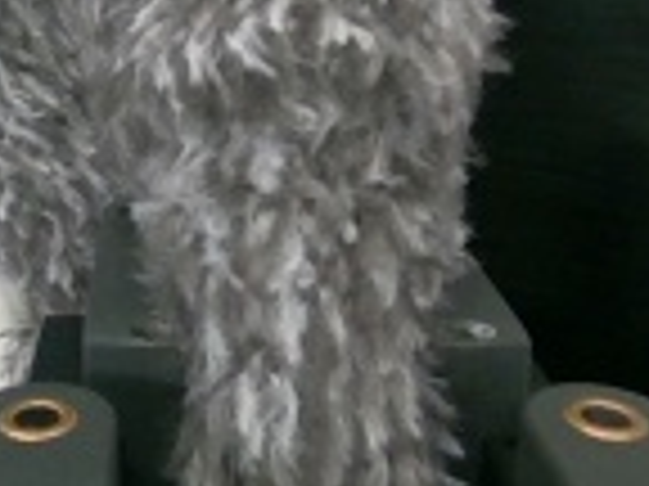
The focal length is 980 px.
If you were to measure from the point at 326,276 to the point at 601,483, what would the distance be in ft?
0.077

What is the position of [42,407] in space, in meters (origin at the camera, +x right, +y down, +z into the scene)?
(-0.022, 0.013, 0.073)

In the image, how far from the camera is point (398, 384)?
7.7 centimetres

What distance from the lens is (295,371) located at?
7.5 centimetres

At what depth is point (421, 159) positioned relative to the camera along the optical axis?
0.077 meters

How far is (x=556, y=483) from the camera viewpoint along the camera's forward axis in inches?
2.73

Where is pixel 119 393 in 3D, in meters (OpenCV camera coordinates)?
(-0.016, 0.012, 0.077)

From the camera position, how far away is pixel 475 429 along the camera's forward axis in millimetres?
81

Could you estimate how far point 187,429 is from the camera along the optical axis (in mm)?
77

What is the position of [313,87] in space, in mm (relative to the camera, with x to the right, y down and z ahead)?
(-1, -12, 74)

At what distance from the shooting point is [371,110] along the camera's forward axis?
7.5cm

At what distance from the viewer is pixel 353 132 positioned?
7.5 cm

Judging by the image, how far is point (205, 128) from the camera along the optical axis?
7.5 cm
